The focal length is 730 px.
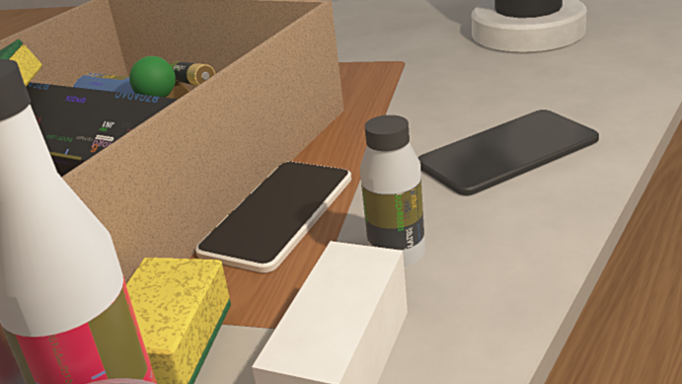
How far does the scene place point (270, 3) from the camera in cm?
74.0

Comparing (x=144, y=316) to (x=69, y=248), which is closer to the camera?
(x=69, y=248)

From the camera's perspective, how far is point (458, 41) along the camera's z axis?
0.917 meters

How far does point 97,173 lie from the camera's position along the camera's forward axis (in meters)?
0.466

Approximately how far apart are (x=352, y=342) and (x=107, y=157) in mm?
204

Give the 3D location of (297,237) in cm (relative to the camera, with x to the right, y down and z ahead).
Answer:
(-3.4, 3.5, 56.7)

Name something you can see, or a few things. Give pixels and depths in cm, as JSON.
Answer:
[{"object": "phone", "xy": [505, 151], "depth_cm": 64.6}, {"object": "sponge", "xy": [179, 316], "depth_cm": 44.6}]

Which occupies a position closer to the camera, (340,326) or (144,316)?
(340,326)

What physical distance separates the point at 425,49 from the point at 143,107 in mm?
422

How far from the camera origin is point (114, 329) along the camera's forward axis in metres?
0.346

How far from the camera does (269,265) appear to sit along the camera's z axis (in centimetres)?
53.8

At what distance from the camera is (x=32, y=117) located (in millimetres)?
304

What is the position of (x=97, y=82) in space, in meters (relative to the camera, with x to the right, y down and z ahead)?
(-0.251, -0.113, 0.738)

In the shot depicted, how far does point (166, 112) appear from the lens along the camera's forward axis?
1.700 ft

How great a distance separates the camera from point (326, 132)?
0.734 metres

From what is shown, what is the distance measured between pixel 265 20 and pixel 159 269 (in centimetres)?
35.4

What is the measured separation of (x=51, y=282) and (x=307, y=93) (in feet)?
1.369

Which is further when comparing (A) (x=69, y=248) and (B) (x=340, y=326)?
(B) (x=340, y=326)
